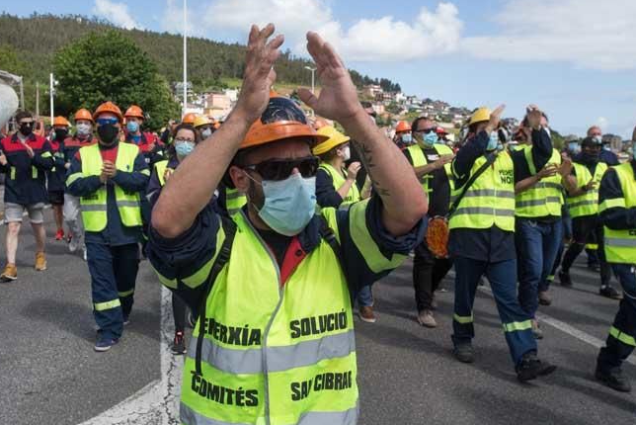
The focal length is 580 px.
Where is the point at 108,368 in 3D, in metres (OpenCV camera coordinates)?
(-1.66, 1.23, 4.61)

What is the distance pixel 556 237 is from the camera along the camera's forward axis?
6.67 meters

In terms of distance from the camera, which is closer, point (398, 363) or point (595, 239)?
point (398, 363)

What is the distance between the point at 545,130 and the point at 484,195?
0.72 m

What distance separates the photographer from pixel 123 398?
4.04 metres

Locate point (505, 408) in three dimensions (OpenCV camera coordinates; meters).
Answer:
(1.32, 1.39, 4.08)

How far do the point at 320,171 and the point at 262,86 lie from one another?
397 cm

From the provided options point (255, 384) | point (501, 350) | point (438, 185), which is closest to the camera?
point (255, 384)

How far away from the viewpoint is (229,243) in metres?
1.74

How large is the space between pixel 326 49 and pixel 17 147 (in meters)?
7.67

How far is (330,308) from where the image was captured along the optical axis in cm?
180

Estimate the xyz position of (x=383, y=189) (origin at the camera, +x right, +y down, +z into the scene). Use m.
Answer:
(0.18, -0.06, 1.62)

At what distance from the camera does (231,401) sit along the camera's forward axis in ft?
5.62

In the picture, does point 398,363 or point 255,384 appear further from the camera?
point 398,363

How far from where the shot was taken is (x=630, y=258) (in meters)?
4.32

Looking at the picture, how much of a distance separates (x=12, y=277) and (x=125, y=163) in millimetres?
2995

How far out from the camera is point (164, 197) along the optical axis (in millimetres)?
1528

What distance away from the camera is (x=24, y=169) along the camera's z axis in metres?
7.89

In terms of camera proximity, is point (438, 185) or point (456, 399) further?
point (438, 185)

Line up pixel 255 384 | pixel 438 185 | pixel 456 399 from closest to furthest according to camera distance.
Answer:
pixel 255 384
pixel 456 399
pixel 438 185

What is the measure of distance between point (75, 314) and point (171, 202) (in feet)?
16.6

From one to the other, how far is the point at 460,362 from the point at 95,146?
152 inches

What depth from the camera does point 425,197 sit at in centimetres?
165
